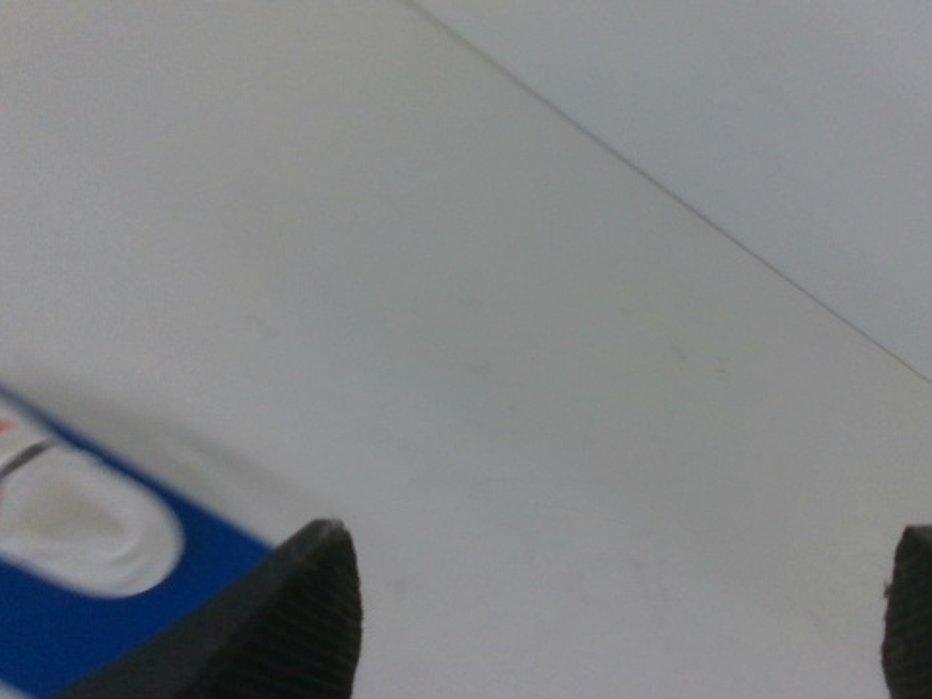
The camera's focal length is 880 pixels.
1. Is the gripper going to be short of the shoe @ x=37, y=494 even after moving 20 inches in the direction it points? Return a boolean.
False
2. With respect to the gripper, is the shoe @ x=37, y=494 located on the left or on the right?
Left
